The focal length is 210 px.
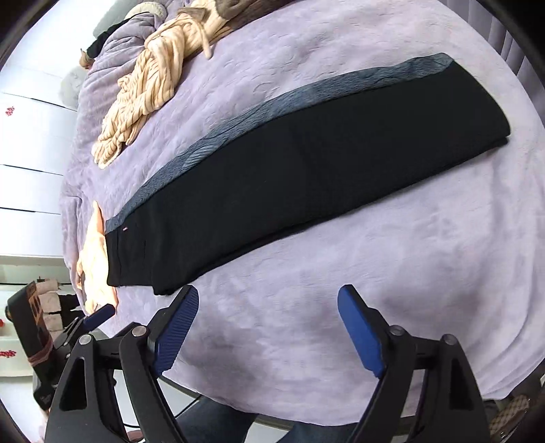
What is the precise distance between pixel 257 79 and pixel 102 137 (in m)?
0.74

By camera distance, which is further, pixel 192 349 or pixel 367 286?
pixel 192 349

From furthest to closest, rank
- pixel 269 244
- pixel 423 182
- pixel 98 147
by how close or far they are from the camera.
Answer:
pixel 98 147
pixel 269 244
pixel 423 182

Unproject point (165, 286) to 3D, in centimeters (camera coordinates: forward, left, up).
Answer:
(30.4, 16.7, -8.8)

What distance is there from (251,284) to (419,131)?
0.817ft

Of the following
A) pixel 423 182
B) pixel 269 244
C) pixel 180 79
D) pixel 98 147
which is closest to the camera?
pixel 423 182

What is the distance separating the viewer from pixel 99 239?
0.51 metres

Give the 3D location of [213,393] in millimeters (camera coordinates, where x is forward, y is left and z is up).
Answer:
(250, 86, -254)

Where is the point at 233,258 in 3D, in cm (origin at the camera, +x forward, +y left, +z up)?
(24.2, 4.0, -3.1)

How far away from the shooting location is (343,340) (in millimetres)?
170

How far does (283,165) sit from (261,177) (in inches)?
1.15

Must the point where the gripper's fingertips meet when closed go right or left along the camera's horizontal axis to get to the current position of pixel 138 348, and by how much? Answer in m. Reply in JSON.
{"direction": "left", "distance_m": 0.051}

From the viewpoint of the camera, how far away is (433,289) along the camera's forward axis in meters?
0.15

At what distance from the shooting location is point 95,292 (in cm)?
53.2

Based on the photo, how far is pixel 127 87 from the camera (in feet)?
1.67

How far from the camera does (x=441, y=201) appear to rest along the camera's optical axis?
0.15m

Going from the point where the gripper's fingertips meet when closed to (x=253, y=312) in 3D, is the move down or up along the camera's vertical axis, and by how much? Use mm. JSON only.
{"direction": "down", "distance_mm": 52}

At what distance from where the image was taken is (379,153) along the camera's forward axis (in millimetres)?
177

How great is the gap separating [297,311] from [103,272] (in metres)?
0.62

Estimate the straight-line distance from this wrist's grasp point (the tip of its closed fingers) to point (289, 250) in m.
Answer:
0.09

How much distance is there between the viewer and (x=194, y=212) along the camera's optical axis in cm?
28.6

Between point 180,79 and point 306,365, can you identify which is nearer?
point 306,365

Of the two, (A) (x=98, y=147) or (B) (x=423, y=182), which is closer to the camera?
(B) (x=423, y=182)

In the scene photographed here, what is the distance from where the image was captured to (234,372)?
0.23 meters

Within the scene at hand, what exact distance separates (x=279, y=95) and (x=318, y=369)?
31.9 cm

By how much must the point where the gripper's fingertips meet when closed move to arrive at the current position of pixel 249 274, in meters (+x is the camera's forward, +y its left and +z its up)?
(0.102, 0.022, -0.011)

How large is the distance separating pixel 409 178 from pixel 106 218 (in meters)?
0.73
